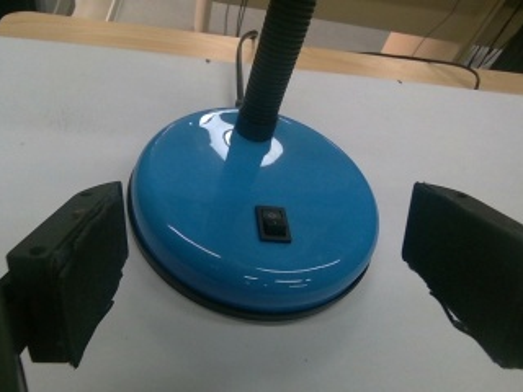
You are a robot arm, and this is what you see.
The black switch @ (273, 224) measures 1.4 cm across.
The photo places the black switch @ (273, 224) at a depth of 17.0 cm.
